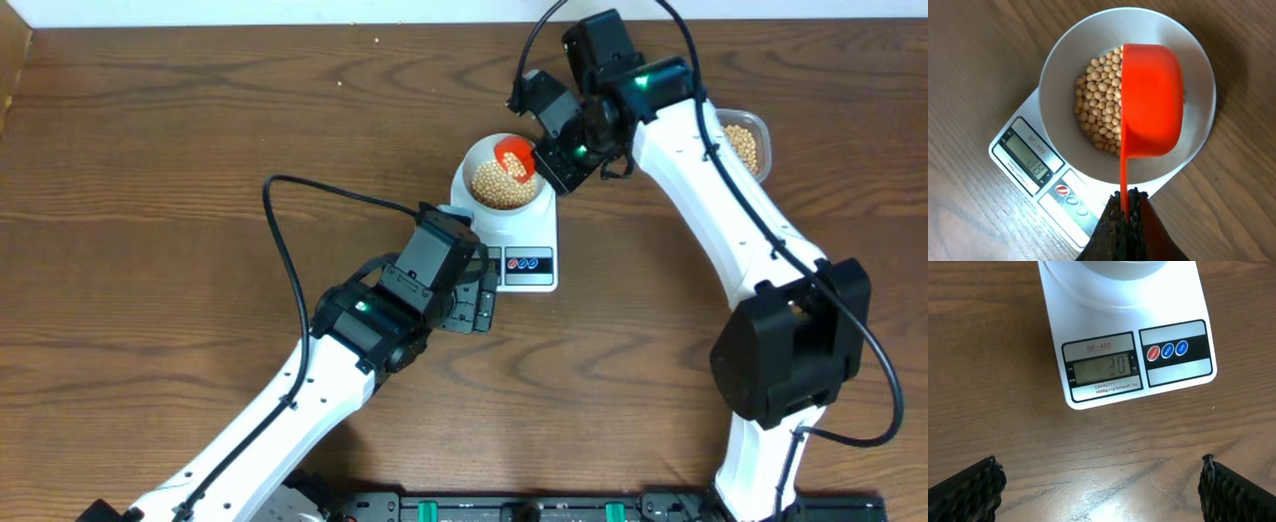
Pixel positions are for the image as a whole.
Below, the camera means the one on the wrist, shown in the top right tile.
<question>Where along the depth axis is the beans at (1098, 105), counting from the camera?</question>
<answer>About 19.4 centimetres</answer>
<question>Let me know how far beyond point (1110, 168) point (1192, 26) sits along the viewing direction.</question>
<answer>About 4.1 centimetres</answer>
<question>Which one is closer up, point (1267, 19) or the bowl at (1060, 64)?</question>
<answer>The bowl at (1060, 64)</answer>
